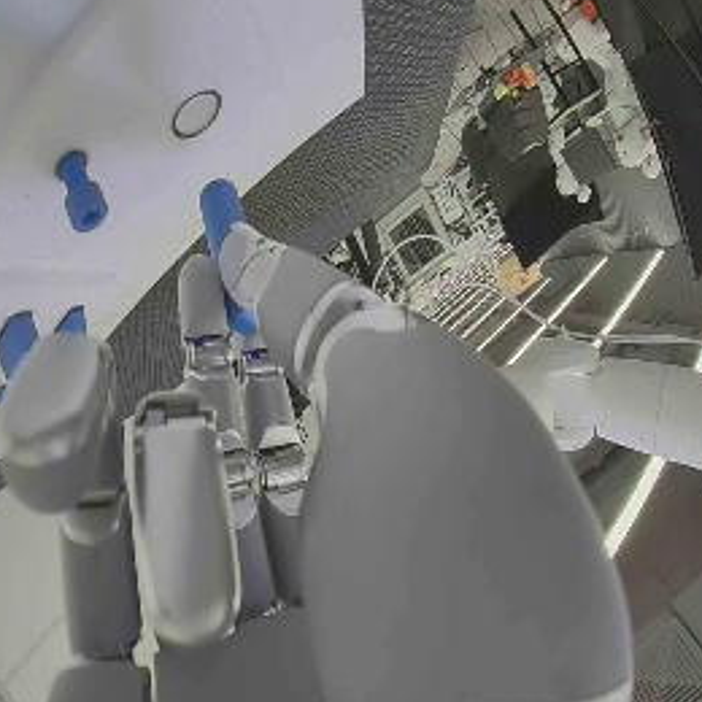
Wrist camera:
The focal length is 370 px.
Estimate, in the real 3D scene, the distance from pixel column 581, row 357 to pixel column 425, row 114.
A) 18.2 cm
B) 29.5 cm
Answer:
B)
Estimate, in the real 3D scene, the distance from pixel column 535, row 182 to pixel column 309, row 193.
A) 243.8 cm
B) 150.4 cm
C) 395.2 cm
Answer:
A)
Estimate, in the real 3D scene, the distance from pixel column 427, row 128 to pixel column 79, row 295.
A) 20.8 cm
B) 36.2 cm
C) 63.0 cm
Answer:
B)
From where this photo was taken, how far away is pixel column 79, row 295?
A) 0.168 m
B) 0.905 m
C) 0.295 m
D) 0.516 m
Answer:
A)
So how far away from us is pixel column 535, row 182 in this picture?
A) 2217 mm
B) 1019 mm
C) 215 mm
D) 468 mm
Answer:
A)
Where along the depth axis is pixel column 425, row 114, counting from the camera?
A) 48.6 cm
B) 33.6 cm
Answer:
B)
